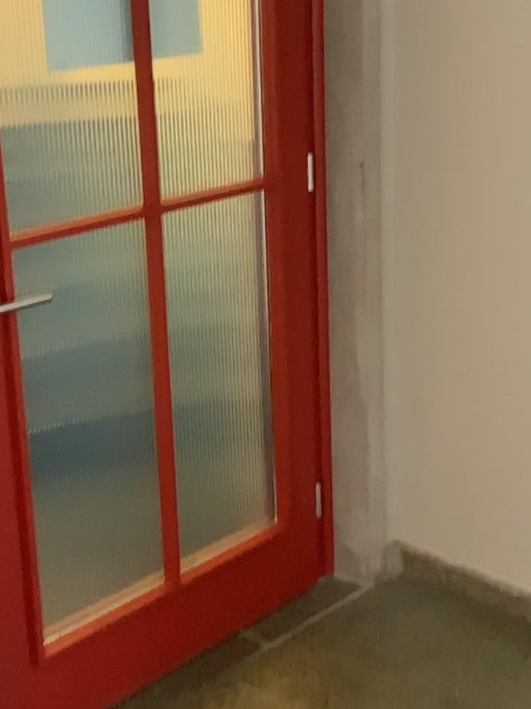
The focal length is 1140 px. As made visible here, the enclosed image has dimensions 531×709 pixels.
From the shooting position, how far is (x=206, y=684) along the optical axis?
268cm

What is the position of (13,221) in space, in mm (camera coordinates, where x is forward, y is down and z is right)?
(2178, -258, -490)

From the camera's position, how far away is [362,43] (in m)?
2.66

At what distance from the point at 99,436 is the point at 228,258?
0.55 m

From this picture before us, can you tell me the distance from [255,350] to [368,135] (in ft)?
1.92

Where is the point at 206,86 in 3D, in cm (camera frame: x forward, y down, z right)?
(248, -59, -13)

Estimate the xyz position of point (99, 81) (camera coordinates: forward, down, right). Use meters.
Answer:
(2.26, -0.55, -0.33)

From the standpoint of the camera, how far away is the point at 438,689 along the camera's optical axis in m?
2.65

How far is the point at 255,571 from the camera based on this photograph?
2.89 metres

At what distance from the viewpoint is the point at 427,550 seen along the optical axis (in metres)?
3.09

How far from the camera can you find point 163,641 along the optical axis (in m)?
2.68

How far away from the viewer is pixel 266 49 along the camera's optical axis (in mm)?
2554

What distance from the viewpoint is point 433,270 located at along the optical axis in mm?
2873

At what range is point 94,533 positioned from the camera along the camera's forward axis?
2489mm
